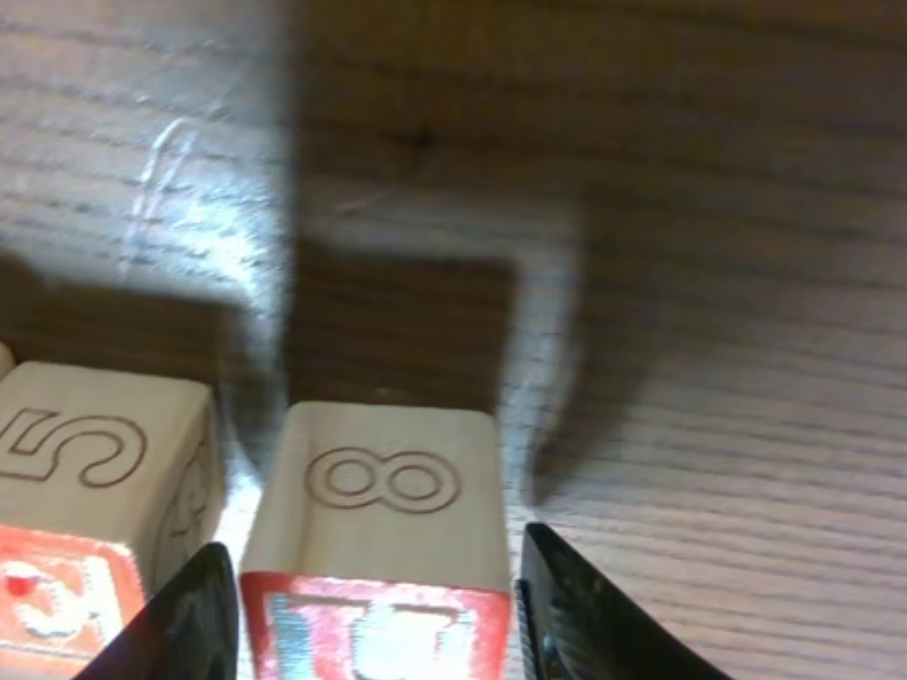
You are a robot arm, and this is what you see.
For the TCP to aim directly at the light-wood cube at [376, 582], the required in-plane correction is 0.2 cm to the right and 1.8 cm up.
The distance from the camera to the light-wood cube at [376, 582] is 7.2 cm.
